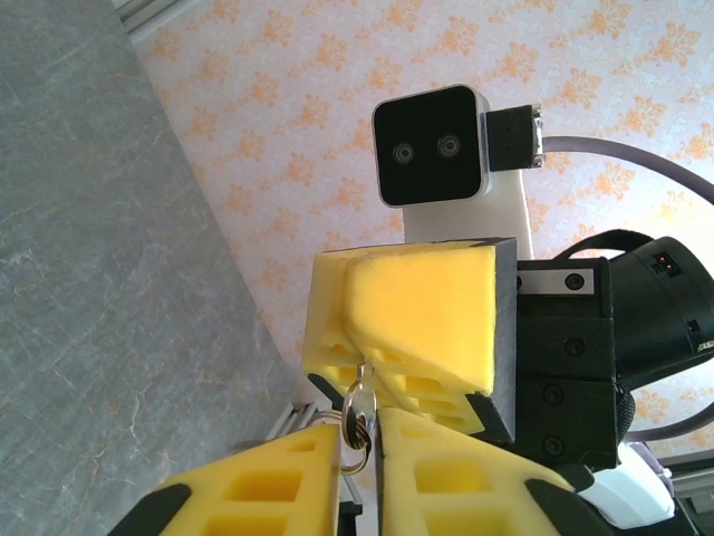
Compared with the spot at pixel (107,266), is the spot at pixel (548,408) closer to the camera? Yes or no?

Yes.

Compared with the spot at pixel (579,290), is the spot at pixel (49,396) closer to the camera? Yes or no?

No.

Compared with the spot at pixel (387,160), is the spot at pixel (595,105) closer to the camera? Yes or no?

No.

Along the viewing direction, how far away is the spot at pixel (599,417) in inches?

5.1 in.

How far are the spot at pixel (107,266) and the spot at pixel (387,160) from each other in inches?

16.4 in.

